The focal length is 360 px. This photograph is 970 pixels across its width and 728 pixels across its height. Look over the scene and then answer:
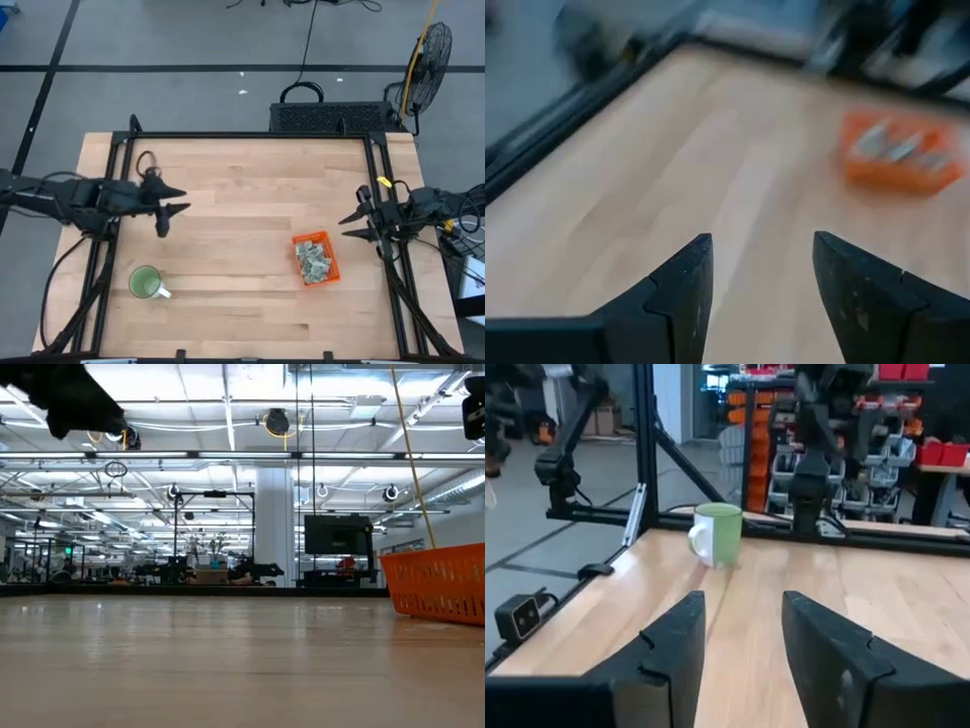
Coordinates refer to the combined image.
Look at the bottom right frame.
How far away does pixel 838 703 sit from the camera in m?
0.07

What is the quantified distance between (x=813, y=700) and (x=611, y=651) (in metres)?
0.40

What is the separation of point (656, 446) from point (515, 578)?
193.2cm

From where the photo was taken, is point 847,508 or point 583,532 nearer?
point 847,508

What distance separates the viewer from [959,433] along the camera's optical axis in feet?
7.20

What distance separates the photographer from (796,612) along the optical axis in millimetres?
93

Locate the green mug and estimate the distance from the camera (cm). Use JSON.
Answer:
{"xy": [718, 534], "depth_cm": 61.2}

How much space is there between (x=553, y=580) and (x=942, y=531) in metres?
2.16

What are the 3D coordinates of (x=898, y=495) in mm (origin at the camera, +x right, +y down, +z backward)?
(1059, -312, -2248)

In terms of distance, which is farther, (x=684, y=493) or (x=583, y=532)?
(x=684, y=493)

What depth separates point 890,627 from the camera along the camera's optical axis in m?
0.50

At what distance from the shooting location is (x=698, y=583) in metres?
0.59

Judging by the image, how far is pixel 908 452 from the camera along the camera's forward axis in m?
2.08

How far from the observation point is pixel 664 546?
74.1 centimetres

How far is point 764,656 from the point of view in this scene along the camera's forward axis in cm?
43.9

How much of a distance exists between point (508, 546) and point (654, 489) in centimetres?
244.5

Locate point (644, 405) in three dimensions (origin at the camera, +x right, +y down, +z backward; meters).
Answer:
(-0.174, -0.293, -0.725)

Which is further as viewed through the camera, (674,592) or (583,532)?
(583,532)
